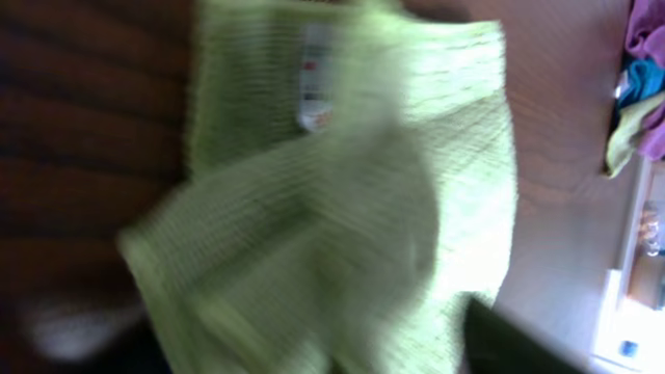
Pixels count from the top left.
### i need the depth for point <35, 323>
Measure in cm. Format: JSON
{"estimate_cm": 7.0}

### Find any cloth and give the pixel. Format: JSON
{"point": [447, 156]}

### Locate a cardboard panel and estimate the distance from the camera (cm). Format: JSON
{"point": null, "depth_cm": null}

